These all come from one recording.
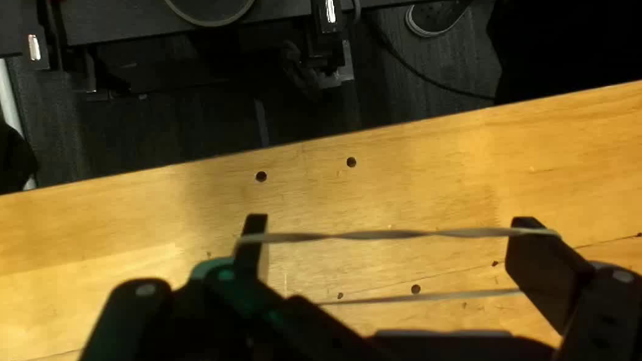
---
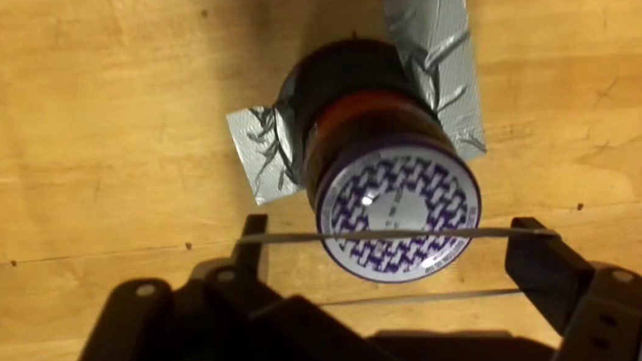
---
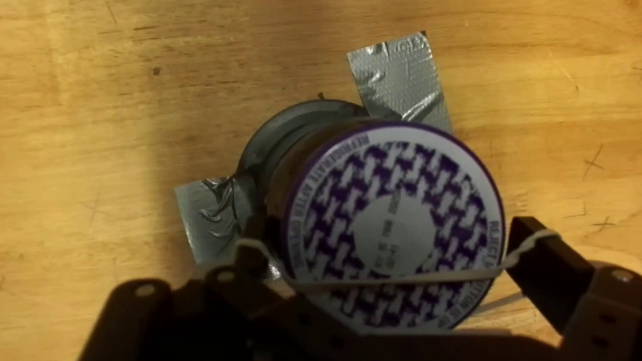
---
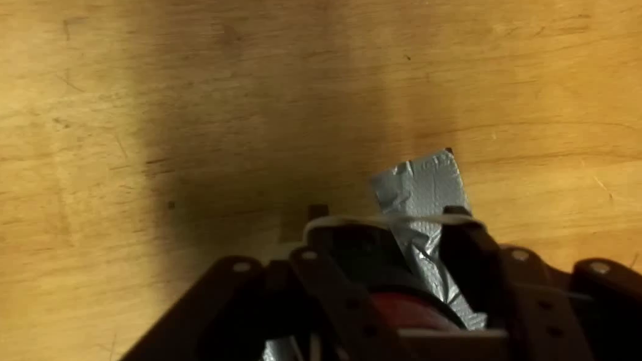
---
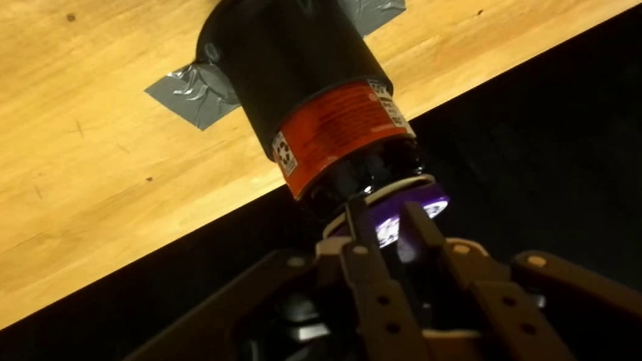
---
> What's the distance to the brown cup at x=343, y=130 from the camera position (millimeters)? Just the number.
215
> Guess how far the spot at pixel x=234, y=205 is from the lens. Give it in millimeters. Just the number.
471
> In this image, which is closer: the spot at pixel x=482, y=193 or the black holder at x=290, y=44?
black holder at x=290, y=44
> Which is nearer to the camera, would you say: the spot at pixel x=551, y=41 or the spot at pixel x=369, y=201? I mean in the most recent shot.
spot at pixel x=369, y=201
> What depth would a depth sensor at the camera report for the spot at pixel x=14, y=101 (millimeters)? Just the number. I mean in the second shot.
284
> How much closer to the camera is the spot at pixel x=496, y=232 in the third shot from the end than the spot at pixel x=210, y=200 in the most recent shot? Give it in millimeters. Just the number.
300
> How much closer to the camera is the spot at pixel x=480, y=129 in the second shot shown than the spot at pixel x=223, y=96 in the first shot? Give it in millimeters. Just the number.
791
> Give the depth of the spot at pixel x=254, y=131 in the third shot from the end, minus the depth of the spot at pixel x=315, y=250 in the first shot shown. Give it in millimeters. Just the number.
-153
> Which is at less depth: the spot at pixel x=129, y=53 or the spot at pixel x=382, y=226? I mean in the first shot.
spot at pixel x=382, y=226
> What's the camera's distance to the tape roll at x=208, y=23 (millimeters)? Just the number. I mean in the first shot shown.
406
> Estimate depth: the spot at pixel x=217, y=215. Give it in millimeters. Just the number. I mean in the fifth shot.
472
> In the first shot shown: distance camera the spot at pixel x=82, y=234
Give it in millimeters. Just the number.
379
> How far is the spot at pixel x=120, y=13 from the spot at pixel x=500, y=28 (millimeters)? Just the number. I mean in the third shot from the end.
216
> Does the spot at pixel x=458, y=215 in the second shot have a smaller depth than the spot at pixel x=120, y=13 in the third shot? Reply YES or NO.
YES
